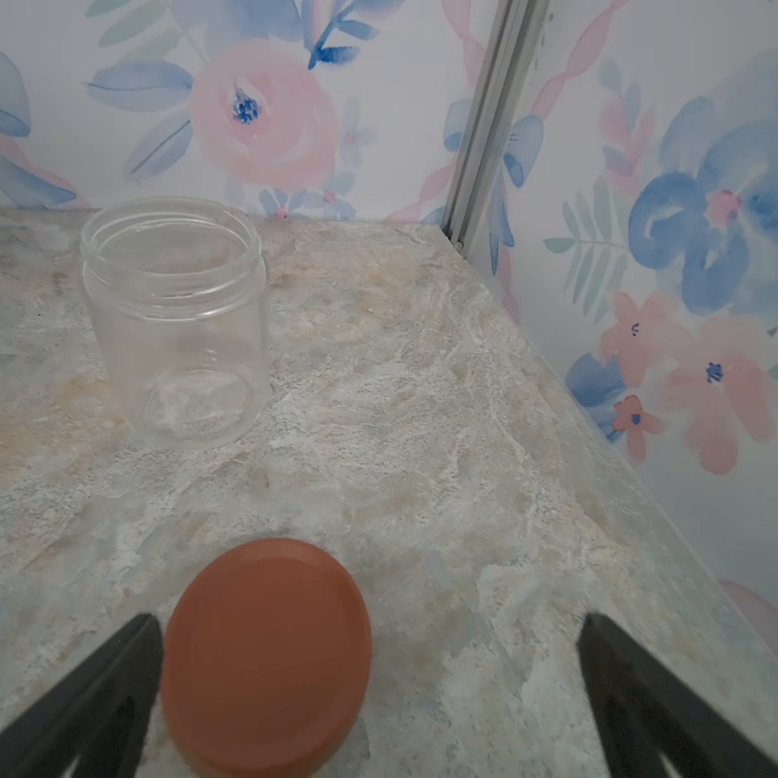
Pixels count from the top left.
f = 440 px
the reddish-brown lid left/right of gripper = left
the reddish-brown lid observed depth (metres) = 0.176
